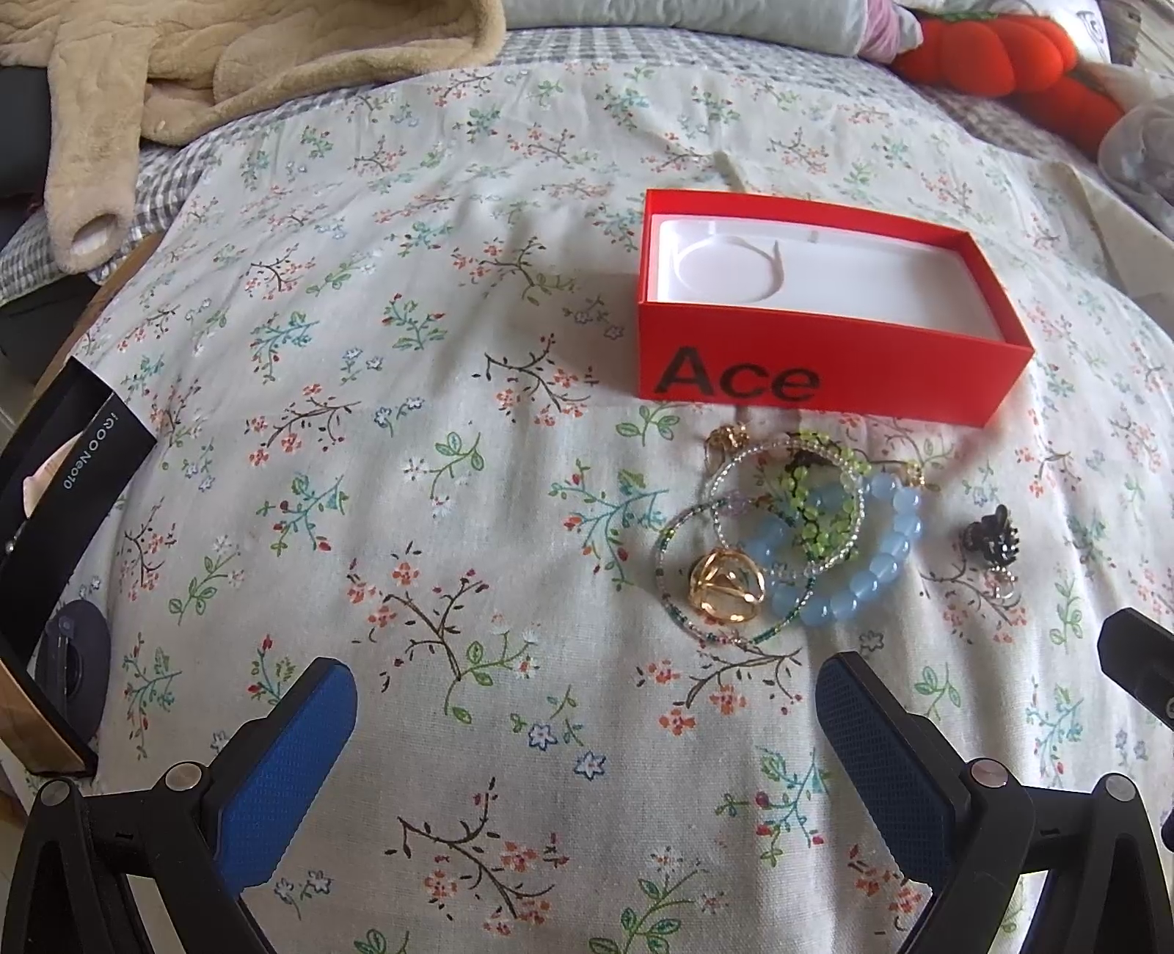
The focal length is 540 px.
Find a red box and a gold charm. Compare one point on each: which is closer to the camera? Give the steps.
Red box: pixel (703, 349), depth ~ 21.0 cm
Gold charm: pixel (727, 588), depth ~ 18.5 cm
Depths: 18.5 < 21.0
Closer: gold charm
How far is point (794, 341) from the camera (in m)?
0.198
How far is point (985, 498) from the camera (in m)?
0.196
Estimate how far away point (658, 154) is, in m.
0.377
